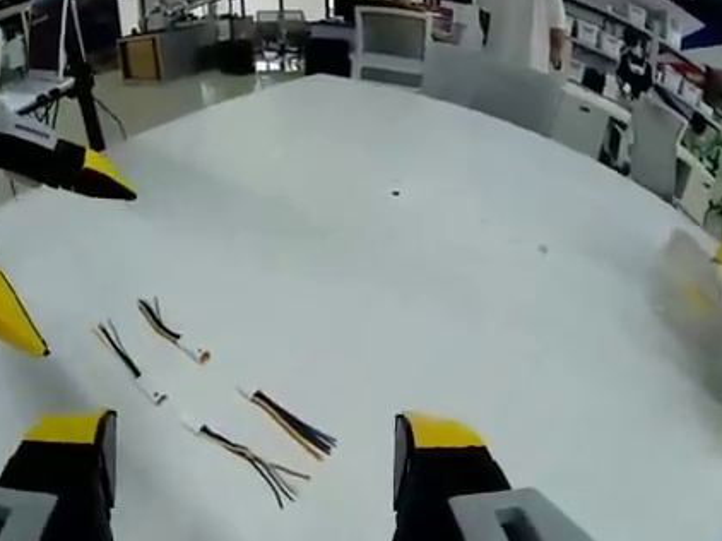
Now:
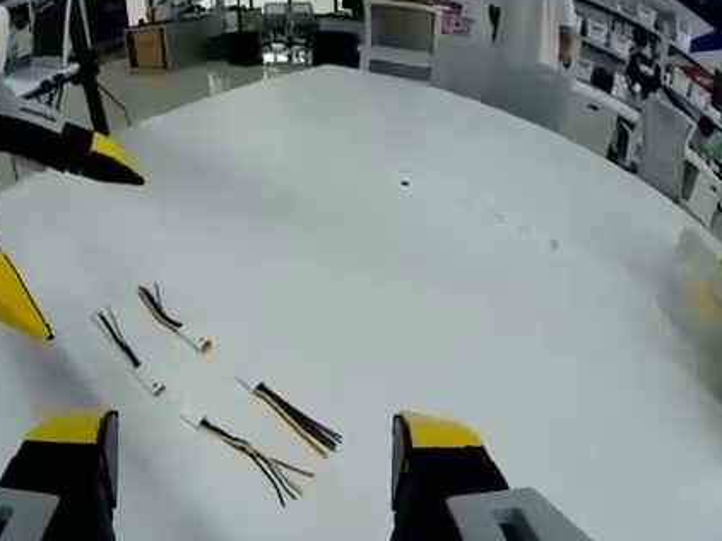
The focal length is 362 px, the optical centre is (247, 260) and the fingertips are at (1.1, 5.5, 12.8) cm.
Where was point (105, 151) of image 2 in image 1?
[97, 167]
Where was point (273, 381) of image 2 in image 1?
[269, 388]
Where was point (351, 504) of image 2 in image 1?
[348, 505]
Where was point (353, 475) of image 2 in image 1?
[350, 477]
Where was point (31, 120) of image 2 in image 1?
[25, 137]
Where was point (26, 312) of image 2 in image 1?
[22, 328]
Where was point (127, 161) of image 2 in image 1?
[119, 177]
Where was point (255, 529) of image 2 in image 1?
[254, 531]
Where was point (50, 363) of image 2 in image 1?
[48, 377]
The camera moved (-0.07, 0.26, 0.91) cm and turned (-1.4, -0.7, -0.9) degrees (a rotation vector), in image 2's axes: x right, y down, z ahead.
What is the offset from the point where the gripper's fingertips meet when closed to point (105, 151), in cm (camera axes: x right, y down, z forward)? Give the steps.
Same point in image 1: (97, 167)
Lens distortion: too large to triangulate
Depth ~ 22.4 cm
Right of the camera ~ -9.7 cm
Down from the camera ~ -7.4 cm
From the fingertips = (right, down, depth) - fingertips = (-9.7, -7.4, 22.4) - (1.1, 5.5, 12.8) = (-10.8, -12.9, 9.6) cm
Between the fingers? no
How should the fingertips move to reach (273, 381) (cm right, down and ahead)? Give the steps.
Same point in image 1: (269, 388)
Lens distortion: small
With the camera's turn undone = (269, 388) rotated by (1.4, 0.7, 0.9) degrees = (271, 379)
Shift in x = 271 - 273 = -2 px, too small to triangulate
Depth ~ 23.8 cm
Right of the camera ~ 1.7 cm
Down from the camera ~ 8.3 cm
From the fingertips = (right, down, depth) - fingertips = (1.7, 8.3, 23.8) - (1.1, 5.5, 12.8) = (0.6, 2.8, 11.0) cm
Between the fingers? no
